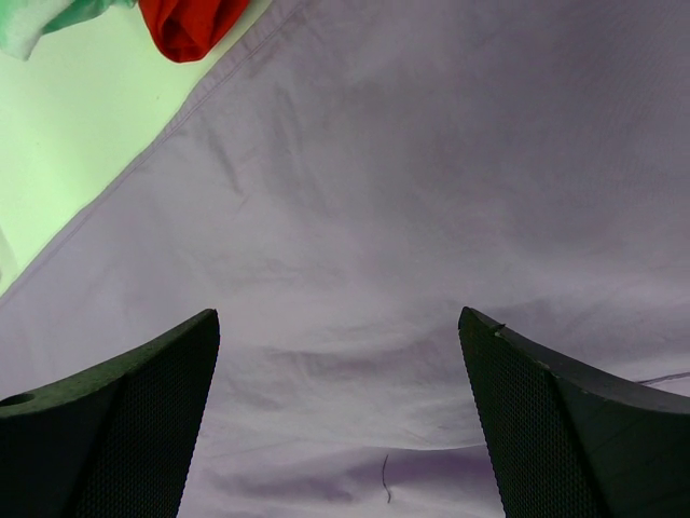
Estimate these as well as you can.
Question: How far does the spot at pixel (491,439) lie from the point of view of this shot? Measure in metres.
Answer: About 0.119 m.

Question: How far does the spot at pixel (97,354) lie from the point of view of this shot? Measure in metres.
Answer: About 0.449 m.

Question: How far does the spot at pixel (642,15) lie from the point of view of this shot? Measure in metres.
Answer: About 0.146 m.

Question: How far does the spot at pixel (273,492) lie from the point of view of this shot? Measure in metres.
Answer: About 0.362 m.

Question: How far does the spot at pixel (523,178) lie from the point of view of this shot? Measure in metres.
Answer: About 0.181 m.

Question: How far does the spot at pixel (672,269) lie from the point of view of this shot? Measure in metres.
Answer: About 0.163 m.

